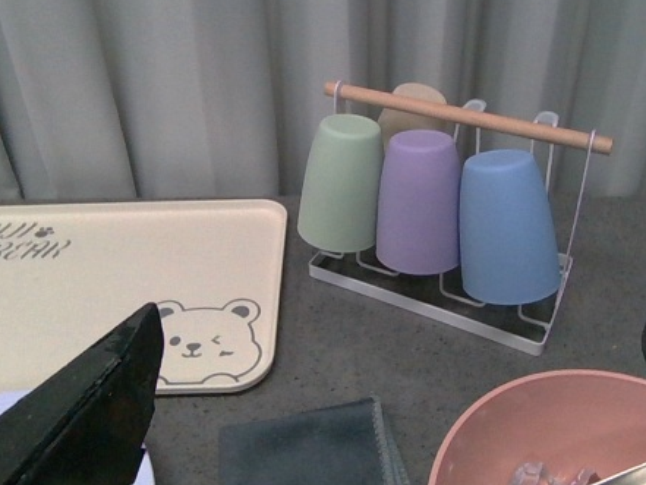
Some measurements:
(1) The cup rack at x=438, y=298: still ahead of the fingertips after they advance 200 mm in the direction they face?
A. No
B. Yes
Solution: B
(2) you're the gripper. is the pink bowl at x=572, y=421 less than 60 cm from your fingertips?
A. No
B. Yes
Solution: B
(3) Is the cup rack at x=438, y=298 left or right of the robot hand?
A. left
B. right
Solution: B
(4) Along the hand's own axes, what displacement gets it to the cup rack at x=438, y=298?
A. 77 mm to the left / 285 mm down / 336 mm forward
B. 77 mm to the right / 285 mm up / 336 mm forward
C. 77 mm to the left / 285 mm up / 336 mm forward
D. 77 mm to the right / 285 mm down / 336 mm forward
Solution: D
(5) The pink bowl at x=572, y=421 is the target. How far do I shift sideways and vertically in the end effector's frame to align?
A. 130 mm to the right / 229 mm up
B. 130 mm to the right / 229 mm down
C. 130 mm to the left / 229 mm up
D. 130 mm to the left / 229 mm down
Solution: B
